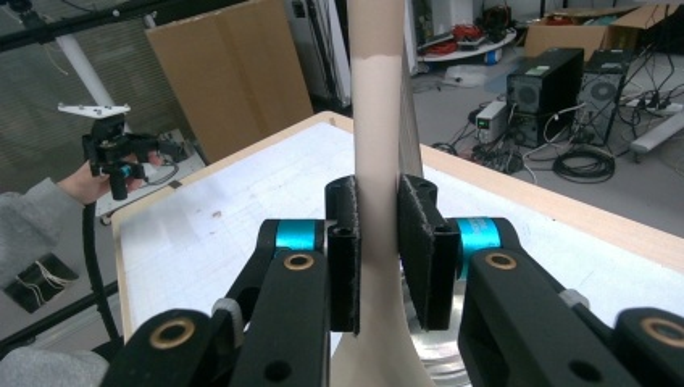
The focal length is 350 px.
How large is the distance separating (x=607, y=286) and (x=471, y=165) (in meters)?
0.28

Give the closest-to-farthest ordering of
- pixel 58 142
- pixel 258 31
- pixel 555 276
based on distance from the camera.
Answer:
pixel 555 276, pixel 258 31, pixel 58 142

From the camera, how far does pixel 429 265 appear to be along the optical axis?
77 millimetres

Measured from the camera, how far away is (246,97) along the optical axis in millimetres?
2074

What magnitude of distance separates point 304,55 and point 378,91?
97.66 inches

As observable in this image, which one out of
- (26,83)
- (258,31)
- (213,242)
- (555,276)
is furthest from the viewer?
(26,83)

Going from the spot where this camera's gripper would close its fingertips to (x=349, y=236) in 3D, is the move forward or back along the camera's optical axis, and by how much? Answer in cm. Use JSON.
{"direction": "back", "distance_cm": 3.6}

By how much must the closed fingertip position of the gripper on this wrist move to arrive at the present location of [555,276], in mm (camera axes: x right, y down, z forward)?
(222, 84, 265)

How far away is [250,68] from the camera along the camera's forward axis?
6.626 feet

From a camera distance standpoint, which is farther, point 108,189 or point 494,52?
point 494,52

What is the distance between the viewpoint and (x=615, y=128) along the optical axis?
1668 millimetres

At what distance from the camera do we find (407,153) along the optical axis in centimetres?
25.3

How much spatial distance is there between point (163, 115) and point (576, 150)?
2579 millimetres

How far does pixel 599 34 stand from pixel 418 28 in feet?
4.53

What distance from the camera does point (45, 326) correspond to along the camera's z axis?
1457 mm

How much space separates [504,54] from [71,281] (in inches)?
129.24

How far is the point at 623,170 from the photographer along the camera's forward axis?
4.653 feet

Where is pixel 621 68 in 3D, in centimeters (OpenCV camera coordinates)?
(114.4, -50.8, 142.2)

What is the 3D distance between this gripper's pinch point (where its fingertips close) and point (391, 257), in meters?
0.02

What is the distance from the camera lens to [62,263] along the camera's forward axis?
1696 mm

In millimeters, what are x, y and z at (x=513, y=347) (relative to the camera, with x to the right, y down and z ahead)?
(25, 23, 52)

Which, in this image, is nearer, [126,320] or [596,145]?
[126,320]

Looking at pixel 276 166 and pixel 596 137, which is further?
pixel 596 137

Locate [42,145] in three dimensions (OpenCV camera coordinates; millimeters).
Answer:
(-2029, -318, 2359)

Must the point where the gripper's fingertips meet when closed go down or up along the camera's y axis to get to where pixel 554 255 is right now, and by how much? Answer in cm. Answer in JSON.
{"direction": "down", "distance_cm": 6.5}

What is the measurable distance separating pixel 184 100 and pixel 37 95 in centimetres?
114.5

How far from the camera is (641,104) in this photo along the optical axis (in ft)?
5.56
